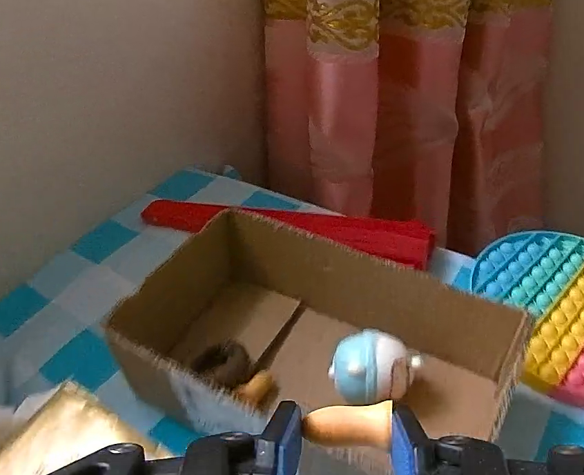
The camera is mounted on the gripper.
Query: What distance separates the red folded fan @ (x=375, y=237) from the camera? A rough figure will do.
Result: roughly 42 cm
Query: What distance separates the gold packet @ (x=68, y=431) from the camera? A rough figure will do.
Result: roughly 23 cm
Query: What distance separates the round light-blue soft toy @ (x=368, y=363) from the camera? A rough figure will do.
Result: roughly 28 cm
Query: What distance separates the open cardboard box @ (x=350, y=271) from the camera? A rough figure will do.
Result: roughly 33 cm
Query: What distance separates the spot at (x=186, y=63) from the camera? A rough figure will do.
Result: roughly 53 cm
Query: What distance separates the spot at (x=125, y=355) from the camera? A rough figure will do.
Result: roughly 28 cm
